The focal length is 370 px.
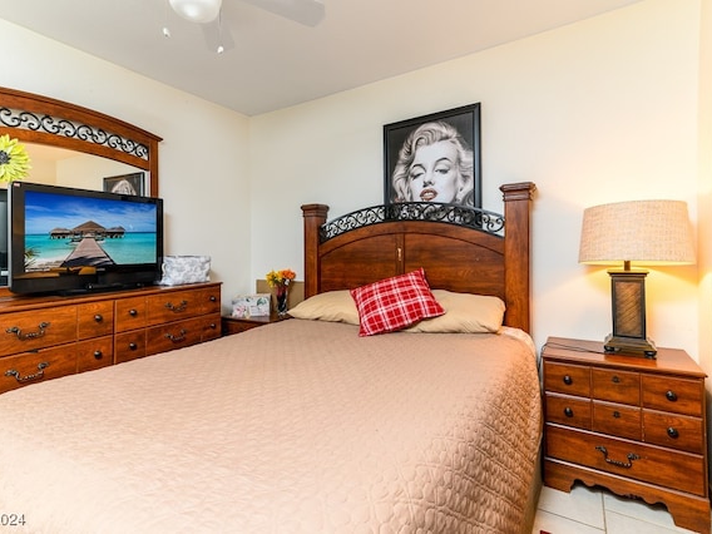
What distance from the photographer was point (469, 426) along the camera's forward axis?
40.0 inches

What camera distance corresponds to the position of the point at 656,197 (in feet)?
6.47

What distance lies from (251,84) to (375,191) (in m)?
1.29

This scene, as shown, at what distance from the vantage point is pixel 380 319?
2.13m

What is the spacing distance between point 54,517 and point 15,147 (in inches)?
87.6

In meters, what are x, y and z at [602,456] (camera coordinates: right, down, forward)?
(1.18, 0.91, 1.76)

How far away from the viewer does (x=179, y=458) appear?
82 cm

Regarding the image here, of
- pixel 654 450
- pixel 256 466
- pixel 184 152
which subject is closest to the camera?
pixel 256 466

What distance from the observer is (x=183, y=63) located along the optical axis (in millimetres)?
2523

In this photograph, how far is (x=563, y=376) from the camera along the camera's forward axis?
6.03 ft

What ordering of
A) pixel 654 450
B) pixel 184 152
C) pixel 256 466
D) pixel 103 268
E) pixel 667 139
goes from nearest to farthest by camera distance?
pixel 256 466
pixel 654 450
pixel 667 139
pixel 103 268
pixel 184 152

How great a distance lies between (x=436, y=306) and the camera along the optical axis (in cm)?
211

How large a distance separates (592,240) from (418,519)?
165 centimetres

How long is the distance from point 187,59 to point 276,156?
1.08 m

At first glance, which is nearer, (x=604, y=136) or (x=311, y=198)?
(x=604, y=136)

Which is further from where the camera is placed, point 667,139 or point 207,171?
point 207,171

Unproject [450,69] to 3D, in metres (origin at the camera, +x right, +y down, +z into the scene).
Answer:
(0.66, -1.38, 2.56)

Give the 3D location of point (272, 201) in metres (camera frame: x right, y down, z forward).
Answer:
(-0.79, -0.62, 3.44)

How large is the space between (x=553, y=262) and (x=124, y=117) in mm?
3061

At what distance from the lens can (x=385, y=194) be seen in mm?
2762

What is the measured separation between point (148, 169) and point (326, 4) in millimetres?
1721

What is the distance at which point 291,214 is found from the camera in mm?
3330
